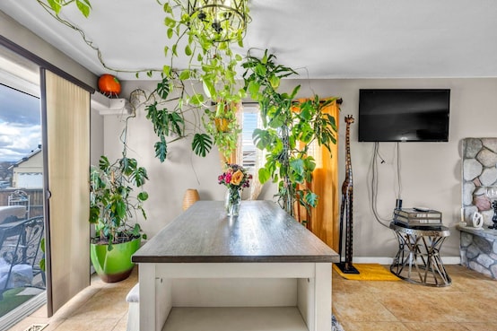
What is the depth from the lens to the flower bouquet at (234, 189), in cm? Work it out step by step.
Opposite edges: (245, 168), (227, 215)
Actual span across the view ≈ 31.9 cm
Span in pixels = √((245 − 227)² + (215 − 168)²) = 50 px
Focal length ≈ 260 px
Distance = focal length × actual span ÷ span in pixels = 260 × 31.9 ÷ 50 = 165.9 cm
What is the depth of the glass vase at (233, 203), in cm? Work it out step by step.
Opposite edges: (230, 188), (228, 216)
Actual span across the view ≈ 18.3 cm
Span in pixels = √((230 − 228)² + (216 − 188)²) = 28 px
Distance = focal length × actual span ÷ span in pixels = 260 × 18.3 ÷ 28 = 169.9 cm
